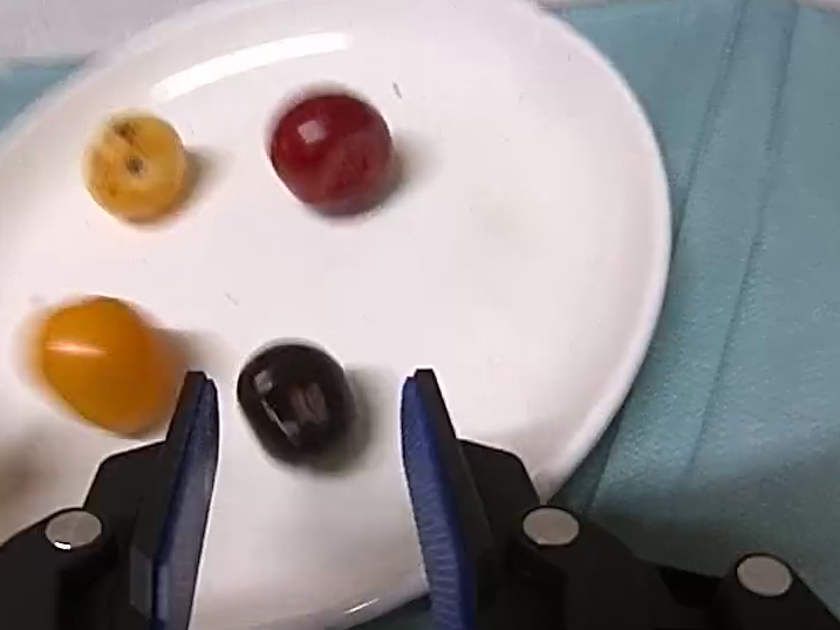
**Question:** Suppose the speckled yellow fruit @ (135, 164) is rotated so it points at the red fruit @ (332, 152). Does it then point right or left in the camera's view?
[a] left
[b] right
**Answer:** b

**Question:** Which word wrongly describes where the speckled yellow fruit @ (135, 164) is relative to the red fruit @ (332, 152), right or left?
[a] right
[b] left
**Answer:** a

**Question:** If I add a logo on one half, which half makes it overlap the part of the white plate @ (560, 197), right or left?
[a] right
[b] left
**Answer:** a

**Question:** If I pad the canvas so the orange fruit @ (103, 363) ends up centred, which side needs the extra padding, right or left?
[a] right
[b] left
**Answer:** b

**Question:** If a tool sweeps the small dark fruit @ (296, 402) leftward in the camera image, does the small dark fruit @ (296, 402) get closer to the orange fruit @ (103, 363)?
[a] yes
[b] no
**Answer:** a

